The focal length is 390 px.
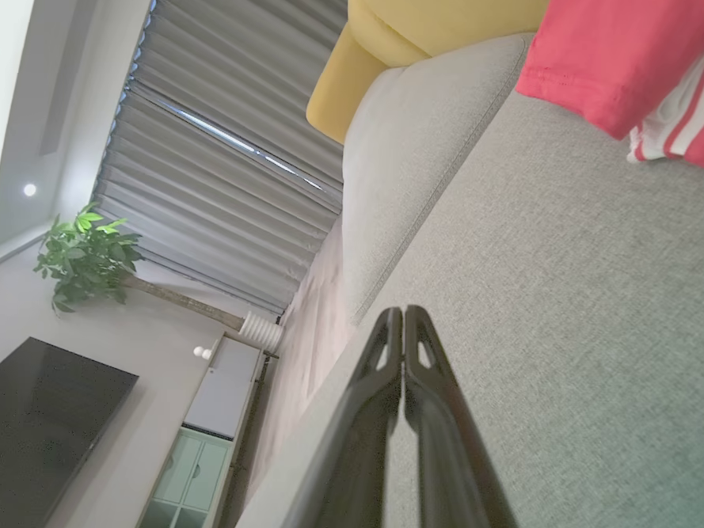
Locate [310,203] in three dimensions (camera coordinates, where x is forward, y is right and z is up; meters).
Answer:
(3.843, -0.383, 0.573)

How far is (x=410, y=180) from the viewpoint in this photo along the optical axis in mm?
631

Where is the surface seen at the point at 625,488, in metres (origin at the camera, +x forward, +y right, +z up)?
(0.118, 0.094, -0.078)

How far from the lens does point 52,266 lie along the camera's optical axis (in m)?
3.09

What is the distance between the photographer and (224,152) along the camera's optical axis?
366.1cm

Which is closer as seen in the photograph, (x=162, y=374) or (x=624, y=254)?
(x=624, y=254)

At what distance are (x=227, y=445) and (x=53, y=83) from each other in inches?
113.32

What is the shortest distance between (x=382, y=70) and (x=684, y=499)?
2744 millimetres

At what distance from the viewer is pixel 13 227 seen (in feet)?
11.23

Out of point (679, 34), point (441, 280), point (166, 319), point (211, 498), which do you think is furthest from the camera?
point (166, 319)

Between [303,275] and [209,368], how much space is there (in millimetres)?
1549

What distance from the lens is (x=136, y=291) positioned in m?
3.62

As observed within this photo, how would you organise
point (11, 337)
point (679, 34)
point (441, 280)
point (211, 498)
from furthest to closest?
point (11, 337), point (211, 498), point (441, 280), point (679, 34)

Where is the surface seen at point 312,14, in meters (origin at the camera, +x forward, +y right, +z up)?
(3.217, -0.303, 1.967)

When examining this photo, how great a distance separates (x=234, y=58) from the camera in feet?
11.00

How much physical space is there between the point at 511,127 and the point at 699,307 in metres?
0.24

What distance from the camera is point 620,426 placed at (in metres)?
0.13

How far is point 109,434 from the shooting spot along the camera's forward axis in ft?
8.02

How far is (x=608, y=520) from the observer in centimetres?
11.9

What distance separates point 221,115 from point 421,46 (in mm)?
2605

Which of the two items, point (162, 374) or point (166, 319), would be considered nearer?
point (162, 374)

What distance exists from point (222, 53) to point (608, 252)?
377.4cm

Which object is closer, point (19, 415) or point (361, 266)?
point (361, 266)
